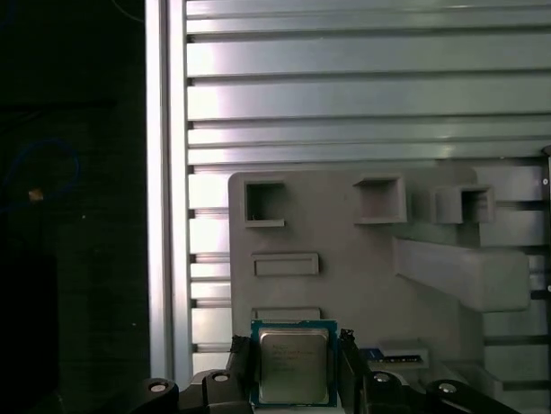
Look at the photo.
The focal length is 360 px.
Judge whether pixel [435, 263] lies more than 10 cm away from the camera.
yes

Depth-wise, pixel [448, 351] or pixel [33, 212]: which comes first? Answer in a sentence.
It looks like pixel [448, 351] is nearer.

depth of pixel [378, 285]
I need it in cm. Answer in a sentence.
Its depth is about 30.7 cm.

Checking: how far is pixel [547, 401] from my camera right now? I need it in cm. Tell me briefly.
Roughly 30.9 cm from the viewpoint.

